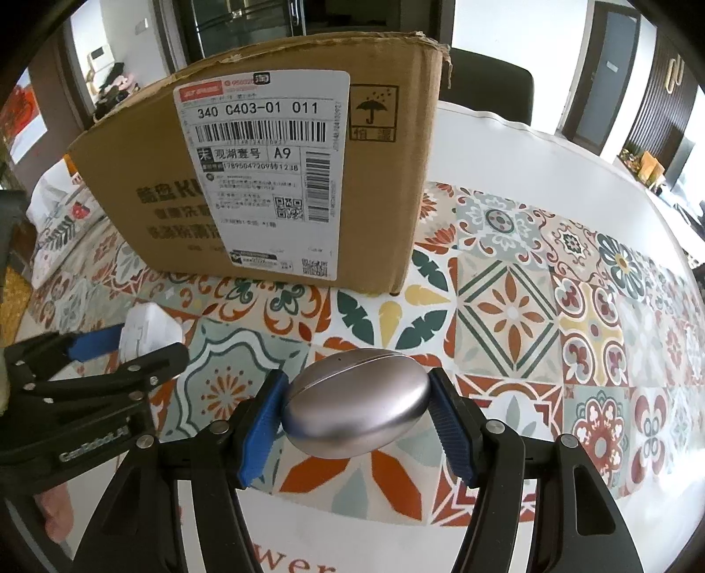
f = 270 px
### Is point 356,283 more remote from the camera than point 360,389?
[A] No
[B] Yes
B

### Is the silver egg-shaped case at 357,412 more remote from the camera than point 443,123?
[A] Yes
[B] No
B

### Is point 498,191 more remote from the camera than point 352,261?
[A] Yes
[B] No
A

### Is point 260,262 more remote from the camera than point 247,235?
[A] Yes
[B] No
A

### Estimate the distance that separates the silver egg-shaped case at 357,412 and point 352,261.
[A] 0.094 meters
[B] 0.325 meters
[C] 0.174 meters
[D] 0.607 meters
A

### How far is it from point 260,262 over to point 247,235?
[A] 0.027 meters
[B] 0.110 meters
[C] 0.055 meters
A

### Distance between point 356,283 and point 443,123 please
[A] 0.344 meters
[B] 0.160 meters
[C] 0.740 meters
A

